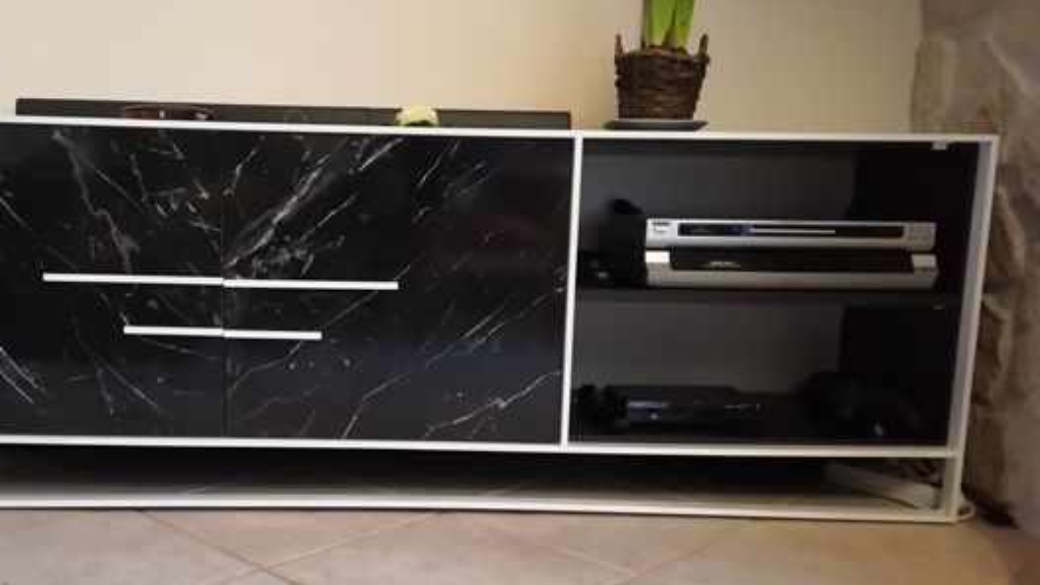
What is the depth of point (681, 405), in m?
1.607
